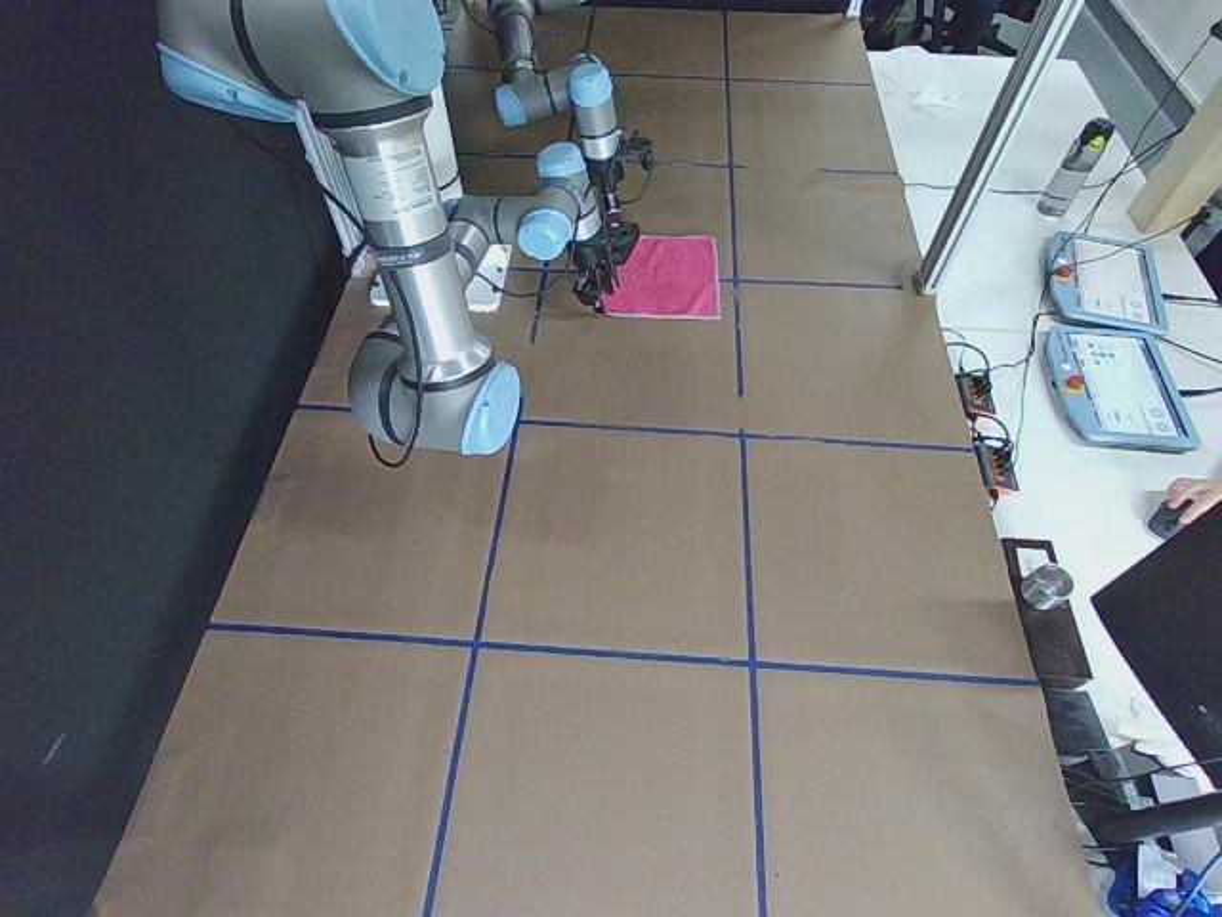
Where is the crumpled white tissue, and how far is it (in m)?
(934, 96), 2.038 m
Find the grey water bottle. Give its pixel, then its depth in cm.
(1087, 148), 162.1 cm
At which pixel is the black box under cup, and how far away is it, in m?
(1056, 650), 1.052 m
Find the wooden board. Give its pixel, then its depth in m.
(1186, 172), 1.595 m
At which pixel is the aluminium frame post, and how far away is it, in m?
(1054, 29), 1.015 m
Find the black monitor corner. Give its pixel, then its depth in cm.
(1165, 612), 88.0 cm
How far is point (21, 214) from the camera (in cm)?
74.0
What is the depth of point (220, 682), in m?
0.989
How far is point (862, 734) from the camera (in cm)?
95.0
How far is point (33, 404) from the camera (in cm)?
78.5
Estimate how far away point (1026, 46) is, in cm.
105.9
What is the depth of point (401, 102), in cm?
64.3
